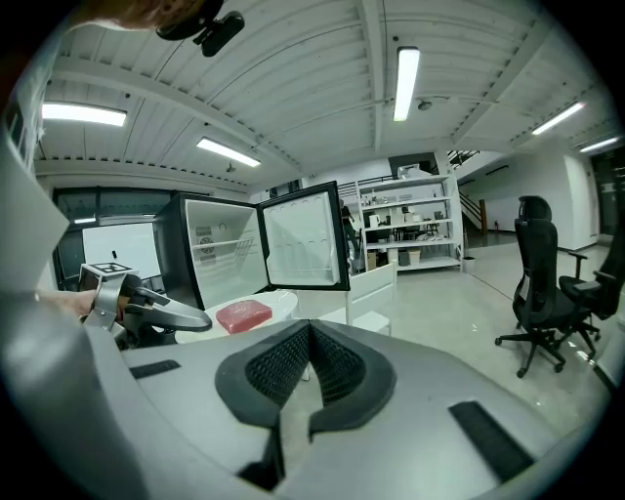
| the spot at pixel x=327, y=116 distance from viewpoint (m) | 1.87 |
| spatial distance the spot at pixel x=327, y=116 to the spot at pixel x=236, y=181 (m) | 3.01 |
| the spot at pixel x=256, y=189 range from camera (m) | 4.16 |
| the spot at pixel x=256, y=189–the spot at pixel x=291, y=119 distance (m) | 2.69 |
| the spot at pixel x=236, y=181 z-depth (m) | 3.72 |
